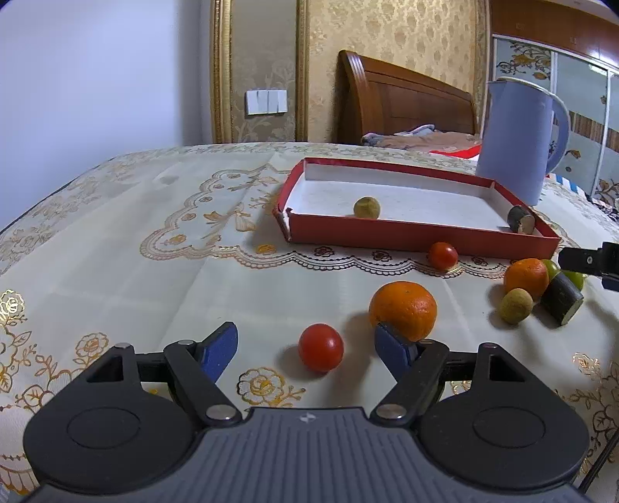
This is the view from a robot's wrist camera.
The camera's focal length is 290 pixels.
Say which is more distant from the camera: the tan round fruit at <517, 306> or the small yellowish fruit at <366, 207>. It's the small yellowish fruit.
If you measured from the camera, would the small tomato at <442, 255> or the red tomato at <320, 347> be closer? That's the red tomato.
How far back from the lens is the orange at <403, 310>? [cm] It's about 16.1 cm away.
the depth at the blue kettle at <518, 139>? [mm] Depth: 386 mm.
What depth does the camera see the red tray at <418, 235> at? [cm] Depth: 25.2 cm.
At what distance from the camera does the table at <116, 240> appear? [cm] Depth: 27.5 cm.
